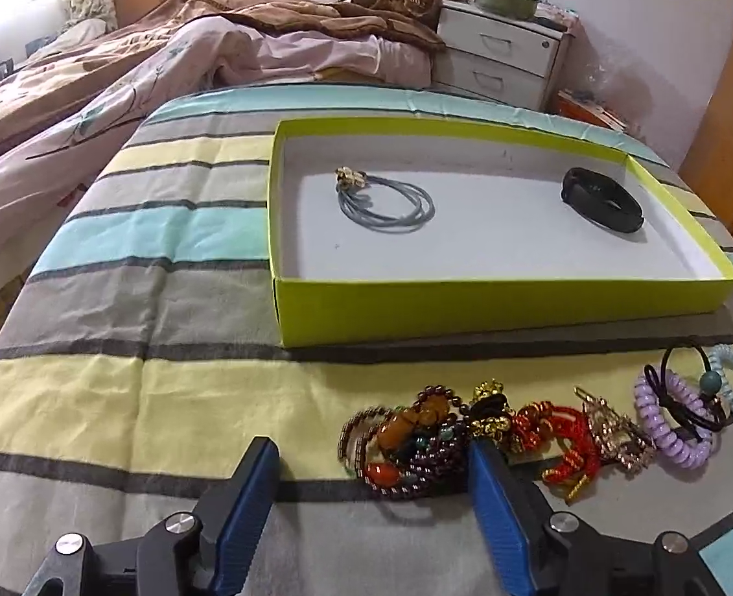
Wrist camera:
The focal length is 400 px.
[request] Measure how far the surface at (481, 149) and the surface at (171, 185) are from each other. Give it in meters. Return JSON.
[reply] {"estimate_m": 0.206}
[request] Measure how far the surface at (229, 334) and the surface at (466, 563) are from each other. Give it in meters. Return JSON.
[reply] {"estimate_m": 0.118}
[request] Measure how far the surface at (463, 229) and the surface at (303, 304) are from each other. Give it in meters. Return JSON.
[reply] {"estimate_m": 0.112}
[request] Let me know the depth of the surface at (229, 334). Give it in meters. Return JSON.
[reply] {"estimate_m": 0.148}
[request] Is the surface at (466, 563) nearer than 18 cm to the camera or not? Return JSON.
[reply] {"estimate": true}
